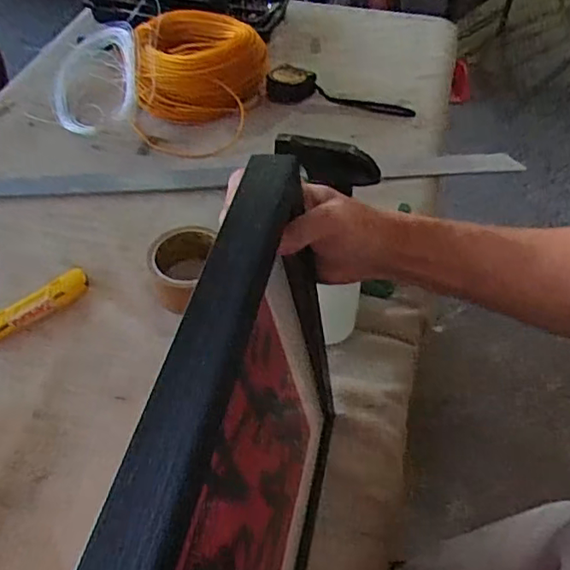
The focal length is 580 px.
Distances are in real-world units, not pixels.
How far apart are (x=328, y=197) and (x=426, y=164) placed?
48.3 cm

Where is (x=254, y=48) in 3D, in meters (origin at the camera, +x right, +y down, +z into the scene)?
(-0.049, -0.374, 0.914)

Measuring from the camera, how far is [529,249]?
0.391 meters

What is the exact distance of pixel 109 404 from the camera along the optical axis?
587 millimetres

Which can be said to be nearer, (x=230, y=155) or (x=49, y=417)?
(x=49, y=417)

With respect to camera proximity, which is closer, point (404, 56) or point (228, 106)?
point (228, 106)

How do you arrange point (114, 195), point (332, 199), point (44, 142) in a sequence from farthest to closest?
point (44, 142) > point (114, 195) > point (332, 199)

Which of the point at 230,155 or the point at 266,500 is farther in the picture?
the point at 230,155

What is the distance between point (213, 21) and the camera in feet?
3.065

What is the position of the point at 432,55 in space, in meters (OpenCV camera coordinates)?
(0.276, -0.430, 1.082)

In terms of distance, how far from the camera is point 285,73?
95.3 centimetres

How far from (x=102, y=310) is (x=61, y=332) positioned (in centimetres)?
4.9

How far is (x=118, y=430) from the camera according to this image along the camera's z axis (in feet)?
1.861

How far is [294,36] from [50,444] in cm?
83.5

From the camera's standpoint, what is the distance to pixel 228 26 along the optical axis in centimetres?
94.4

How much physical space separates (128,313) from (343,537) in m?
0.333

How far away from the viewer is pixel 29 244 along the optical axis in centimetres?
73.1

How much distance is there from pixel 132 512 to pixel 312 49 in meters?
0.929

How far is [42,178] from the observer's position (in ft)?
2.651

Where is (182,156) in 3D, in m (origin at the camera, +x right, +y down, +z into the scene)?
(-0.149, -0.186, 0.841)

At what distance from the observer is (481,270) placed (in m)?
0.393

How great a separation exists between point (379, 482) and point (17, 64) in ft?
8.350

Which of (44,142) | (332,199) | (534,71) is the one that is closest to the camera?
(332,199)
